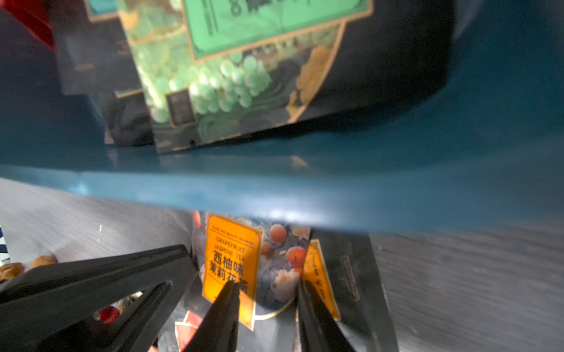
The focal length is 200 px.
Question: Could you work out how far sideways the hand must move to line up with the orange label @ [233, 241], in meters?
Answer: 0.020 to the left

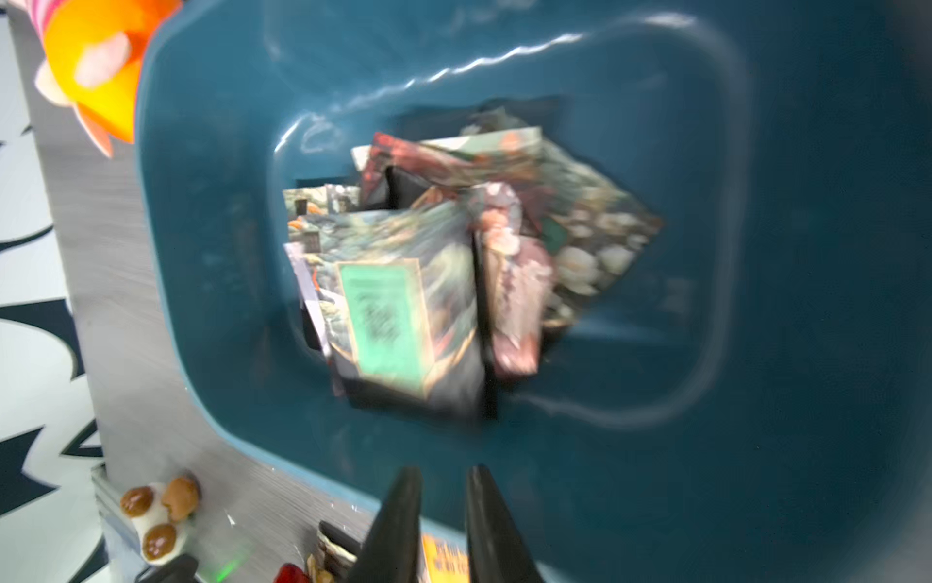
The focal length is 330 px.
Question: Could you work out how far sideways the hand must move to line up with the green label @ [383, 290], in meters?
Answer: 0.026 to the left

